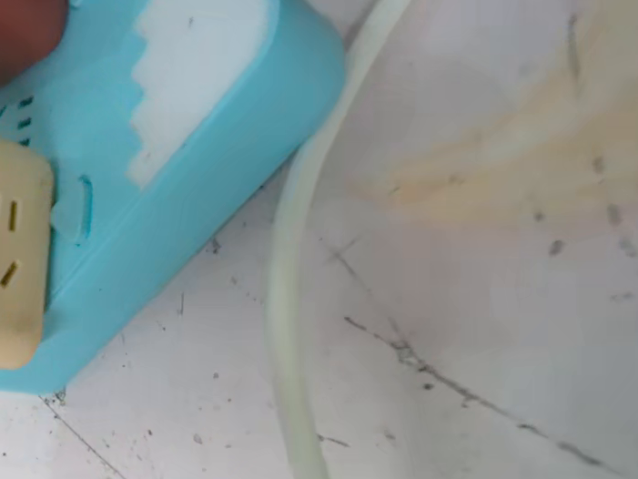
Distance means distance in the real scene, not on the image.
(1) Kindly provide the distance between the spot at pixel <41, 9> and the spot at pixel <148, 408>. Roughly is fine. Write numbers in words.
Solution: One hundred twelve millimetres
(2) depth of the spot at pixel <308, 323>
Roughly is fine. Write numbers in words.
Solution: One hundred seventy-six millimetres
(3) Using depth, how far is the spot at pixel <612, 313> from the spot at pixel <12, 112>? Roughly is fine. Write numbers in words.
Solution: One hundred fifty-nine millimetres
(4) need distance the spot at pixel <90, 250> to the spot at pixel <308, 323>
Roughly is fine. Write numbers in words.
Solution: Sixty-three millimetres
(5) The spot at pixel <12, 112> is how far from the camera? Roughly is fine. Write numbers in words.
Solution: One hundred seventy-two millimetres
